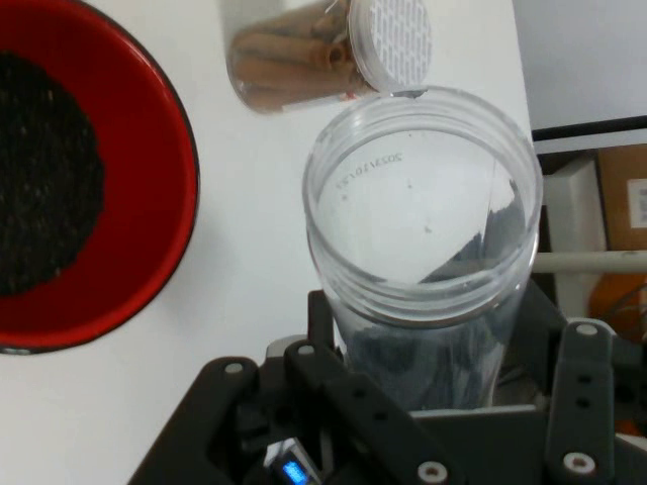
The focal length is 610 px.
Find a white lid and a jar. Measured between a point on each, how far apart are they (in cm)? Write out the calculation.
White lid: at (389, 30), depth: about 34.5 cm
Jar: at (329, 50), depth: about 35.6 cm
Gap across the image: about 3.5 cm
Depth gap = 35.6 - 34.5 = 1.1 cm
Total distance = sqrt(gap across the image^2 + depth gap^2) = sqrt(3.5^2 + 1.1^2) = 3.7 cm
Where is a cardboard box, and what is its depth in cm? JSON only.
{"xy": [623, 164], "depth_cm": 122.7}
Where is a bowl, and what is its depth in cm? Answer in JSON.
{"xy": [133, 252], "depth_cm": 31.0}
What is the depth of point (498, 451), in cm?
10.8
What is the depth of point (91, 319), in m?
0.27
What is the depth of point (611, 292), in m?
1.21
